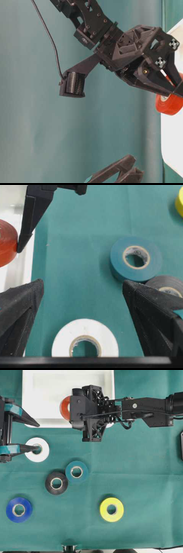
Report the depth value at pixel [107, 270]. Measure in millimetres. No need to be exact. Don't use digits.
Three hundred forty-two millimetres.

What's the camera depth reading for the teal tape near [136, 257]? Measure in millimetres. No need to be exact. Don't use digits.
Three hundred fifty-four millimetres.

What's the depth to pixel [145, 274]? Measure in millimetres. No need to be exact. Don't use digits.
Three hundred twenty-two millimetres.

